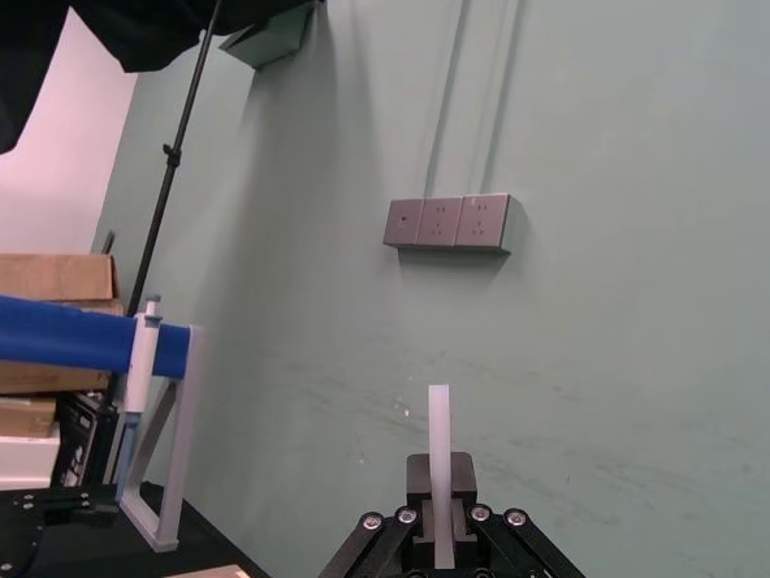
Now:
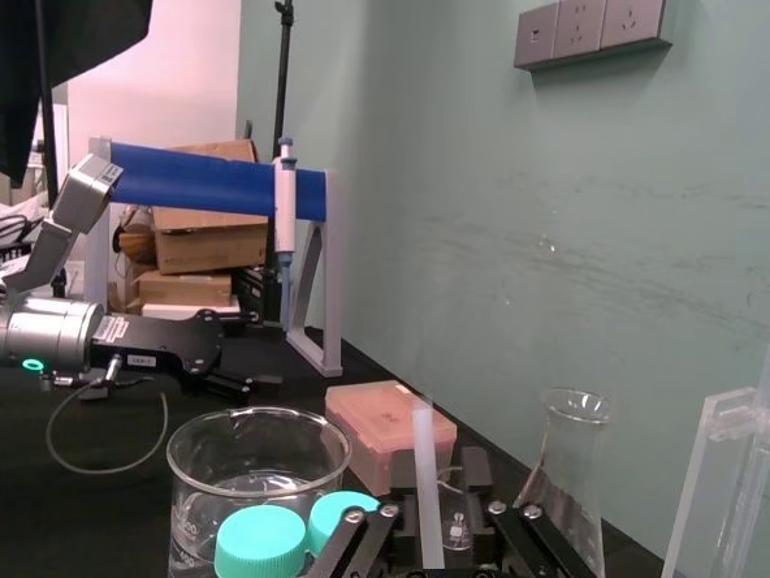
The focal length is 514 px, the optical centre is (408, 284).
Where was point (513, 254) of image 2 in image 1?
[369, 413]
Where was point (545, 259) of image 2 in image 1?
[399, 422]
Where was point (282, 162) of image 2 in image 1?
[146, 318]
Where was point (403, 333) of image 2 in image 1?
[251, 484]
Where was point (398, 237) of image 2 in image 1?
[257, 380]
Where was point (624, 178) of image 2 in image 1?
[471, 358]
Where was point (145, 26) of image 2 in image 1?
[13, 140]
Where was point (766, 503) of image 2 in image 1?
out of view
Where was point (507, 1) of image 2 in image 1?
[382, 186]
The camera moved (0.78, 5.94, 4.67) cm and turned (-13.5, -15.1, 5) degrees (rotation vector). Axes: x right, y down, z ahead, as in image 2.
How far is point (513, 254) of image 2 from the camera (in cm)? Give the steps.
Match in image 1: (369, 413)
Lens distortion: small
Corrected for the turn = (369, 413) rotated by (13.5, 15.1, -5) degrees = (511, 287)
Disparity in y = 287 - 254 = 33 px
Pixels from centre = 287 - 284 = 3 px
Depth = (focal length * move down - pixels from centre * move ahead) / disparity = (514 * 5.94 - 3 * 4.67) / 33 = (3053.16 - 14.01) / 33 = 3039.15 / 33 = 92.1 cm
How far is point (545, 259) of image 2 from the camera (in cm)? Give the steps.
Match in image 1: (399, 422)
Lens distortion: small
Corrected for the turn = (399, 422) rotated by (13.5, 15.1, -5) degrees = (542, 294)
Disparity in y = 294 - 259 = 35 px
Pixels from centre = 294 - 284 = 10 px
Depth = (focal length * move down - pixels from centre * move ahead) / disparity = (514 * 5.94 - 10 * 4.67) / 35 = (3053.16 - 46.7) / 35 = 3006.46 / 35 = 85.9 cm
